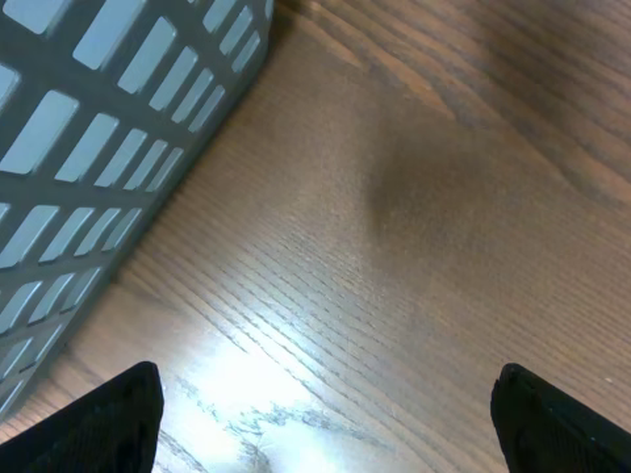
> For this image, is the camera closer to point x=140, y=76 or not, when compared with point x=452, y=24? True or false?
True
> Between point x=137, y=34 and point x=579, y=112, which is at greater depth?
Point x=579, y=112, it's more distant.
> How far away does point x=493, y=129 sit from the point where this was shot? [centimeters]
Estimated at 24.6 centimeters.
> Camera-to-point x=630, y=266 range? [centimeters]
Roughly 23.5 centimeters.
> Point x=630, y=266 is how far from point x=496, y=83? [centimeters]
~12.9 centimeters
> If I drew a straight line from point x=493, y=129 to point x=137, y=34, how long would it be? [centimeters]
Around 19.6 centimeters, point to point.
> Looking at this photo, what's the depth of point x=496, y=83? [centimeters]
Roughly 24.6 centimeters.
> distance from point x=452, y=24 to point x=140, y=76? [centimeters]
It's about 19.0 centimeters.
